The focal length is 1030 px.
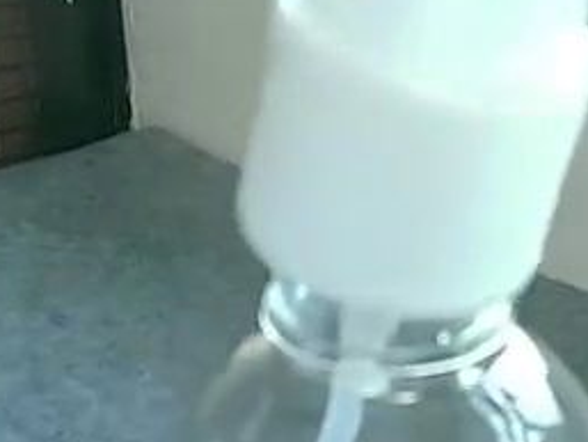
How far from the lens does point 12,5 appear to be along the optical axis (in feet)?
2.472

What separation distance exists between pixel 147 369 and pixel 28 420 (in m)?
0.063

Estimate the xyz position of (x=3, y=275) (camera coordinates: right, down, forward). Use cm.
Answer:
(-16.7, 3.2, 60.1)

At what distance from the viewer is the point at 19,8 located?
756 mm

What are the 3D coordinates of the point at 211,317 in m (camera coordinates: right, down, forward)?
(-0.044, 0.051, 0.546)

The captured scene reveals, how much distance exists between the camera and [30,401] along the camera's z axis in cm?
47.9

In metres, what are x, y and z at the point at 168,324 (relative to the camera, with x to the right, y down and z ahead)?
(-0.066, 0.054, 0.542)

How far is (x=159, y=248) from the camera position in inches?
24.68

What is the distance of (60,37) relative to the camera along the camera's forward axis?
0.780 m

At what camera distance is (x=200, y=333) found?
531 mm

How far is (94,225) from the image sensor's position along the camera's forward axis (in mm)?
659

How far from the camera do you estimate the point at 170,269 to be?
60.0cm

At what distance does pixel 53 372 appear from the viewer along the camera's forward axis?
1.647 ft
